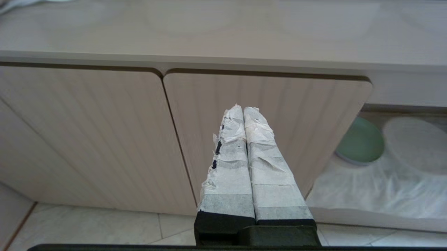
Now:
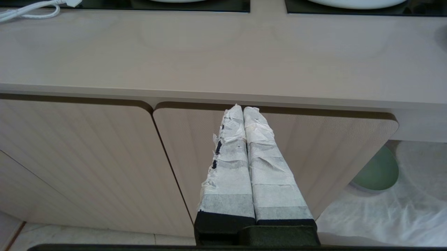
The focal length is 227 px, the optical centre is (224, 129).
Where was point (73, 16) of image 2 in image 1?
[88, 0]
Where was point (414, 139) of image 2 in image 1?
[389, 103]
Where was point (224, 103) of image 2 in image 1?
[225, 69]
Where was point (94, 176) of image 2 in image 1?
[106, 147]
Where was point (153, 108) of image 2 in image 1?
[163, 73]
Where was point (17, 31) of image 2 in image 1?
[40, 12]
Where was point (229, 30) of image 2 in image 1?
[228, 10]
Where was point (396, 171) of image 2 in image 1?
[381, 146]
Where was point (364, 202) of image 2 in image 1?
[352, 174]
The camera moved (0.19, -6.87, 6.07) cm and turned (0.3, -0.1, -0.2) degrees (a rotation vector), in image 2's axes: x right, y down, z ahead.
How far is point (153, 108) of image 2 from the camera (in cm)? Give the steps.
Same point in image 1: (163, 73)
Lens distortion: small
Corrected for the turn = (163, 73) rotated by (-0.3, 0.1, 0.2) degrees = (164, 74)
Shift in y = 74 − 108 = -34 px
Pixels from centre = 74 − 129 = -55 px
Depth = (focal length × move down − pixels from centre × move ahead) / shift = (227 × (-6.87) − (-55) × 6.07) / (-34) = (-1559.49 − (-333.85)) / (-34) = -1225.64 / (-34) = 36.0 cm
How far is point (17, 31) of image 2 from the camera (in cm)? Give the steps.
Same point in image 1: (40, 12)
Lens distortion: small
Corrected for the turn = (40, 12) rotated by (-0.3, 0.1, 0.2) degrees = (42, 13)
Shift in x = 42 − 17 = 25 px
Pixels from centre = 42 − 224 = -182 px
Depth = (focal length × move right − pixels from centre × move ahead) / shift = (227 × 0.19 − (-182) × 6.07) / 25 = (43.13 − (-1104.74)) / 25 = 1147.87 / 25 = 45.9 cm
